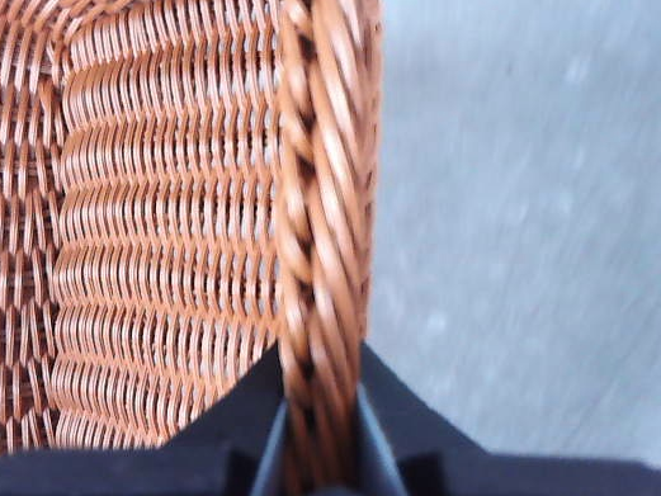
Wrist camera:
**Question:** What depth does the camera see the raised basket near 137,207 at?
**Answer:** 206 mm.

**Question:** So how far away from us is the spot at pixel 165,278 in this picture?
**Answer:** 196 mm.

**Question:** The spot at pixel 595,142 is how far from the camera?
**Answer:** 350 mm.

**Question:** Of the spot at pixel 317,104 and the spot at pixel 392,116, is the latter farther from the camera?
**Answer:** Yes.

**Question:** Find the depth of the spot at pixel 414,476.
**Answer:** 72 mm.

**Question:** Check if the spot at pixel 504,131 is closer to camera than the spot at pixel 293,23.
**Answer:** No.

**Question:** Can you estimate how far the spot at pixel 165,278 is from the raised basket near 137,207?
**Answer:** 30 mm.

